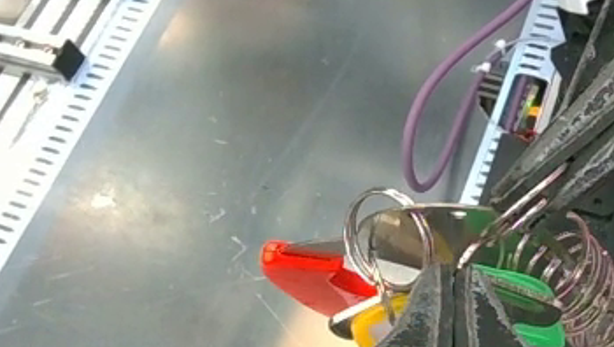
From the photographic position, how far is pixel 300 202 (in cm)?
62.5

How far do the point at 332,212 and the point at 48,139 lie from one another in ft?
0.885

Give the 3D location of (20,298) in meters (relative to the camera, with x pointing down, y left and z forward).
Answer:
(0.100, 0.221, 0.653)

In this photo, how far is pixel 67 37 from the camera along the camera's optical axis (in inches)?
30.13

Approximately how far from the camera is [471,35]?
653 millimetres

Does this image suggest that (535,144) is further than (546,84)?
No

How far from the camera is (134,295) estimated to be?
627mm

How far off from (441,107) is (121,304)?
29.8 centimetres

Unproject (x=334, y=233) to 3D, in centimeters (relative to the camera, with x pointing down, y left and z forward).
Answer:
(4.8, -2.4, 60.4)

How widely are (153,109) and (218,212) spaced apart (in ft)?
0.407

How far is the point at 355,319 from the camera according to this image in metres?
0.183

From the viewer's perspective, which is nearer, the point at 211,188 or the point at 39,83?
the point at 211,188

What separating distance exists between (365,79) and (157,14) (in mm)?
218

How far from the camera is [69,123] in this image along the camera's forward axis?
0.718 metres

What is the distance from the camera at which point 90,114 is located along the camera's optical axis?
2.354ft

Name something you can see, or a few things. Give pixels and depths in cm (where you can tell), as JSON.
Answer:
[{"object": "keyring", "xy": [311, 270]}, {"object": "green-headed key", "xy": [527, 291]}, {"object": "silvery key", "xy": [416, 235], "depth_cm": 15.9}]

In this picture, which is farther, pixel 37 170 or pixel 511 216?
pixel 37 170

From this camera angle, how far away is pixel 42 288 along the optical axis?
652 mm
